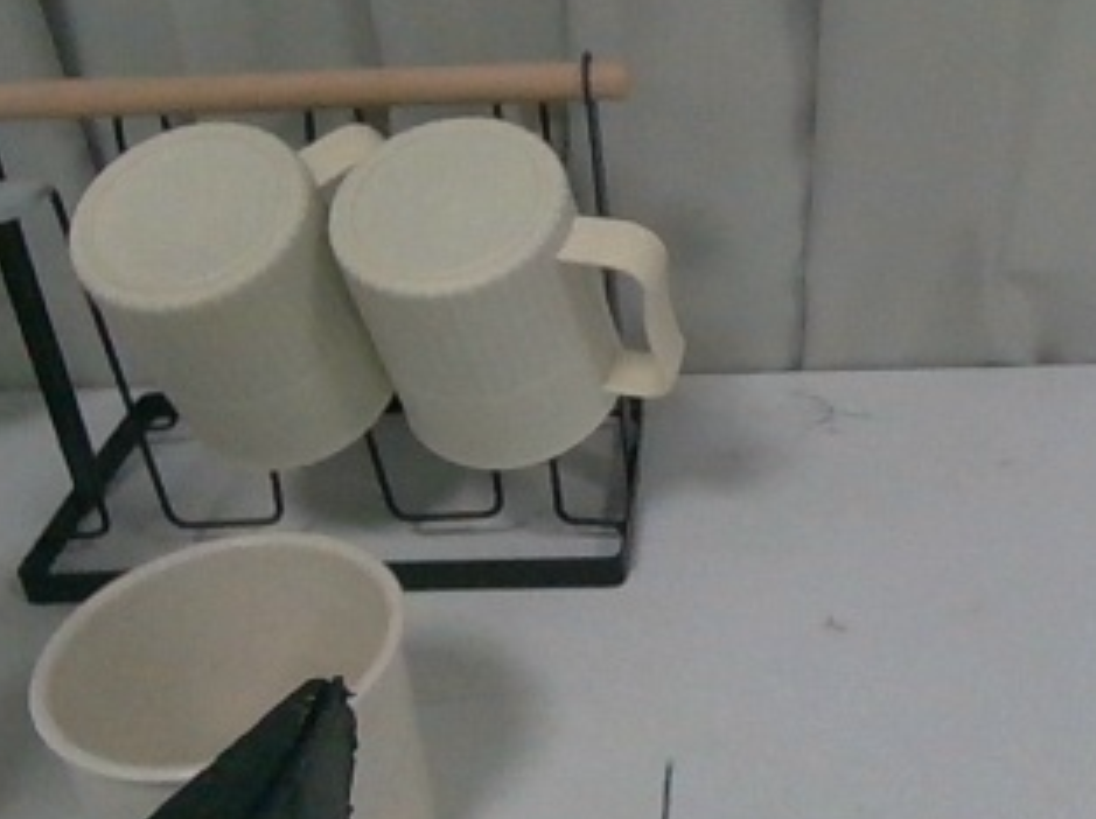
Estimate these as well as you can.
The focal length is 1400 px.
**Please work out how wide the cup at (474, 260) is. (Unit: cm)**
9 centimetres

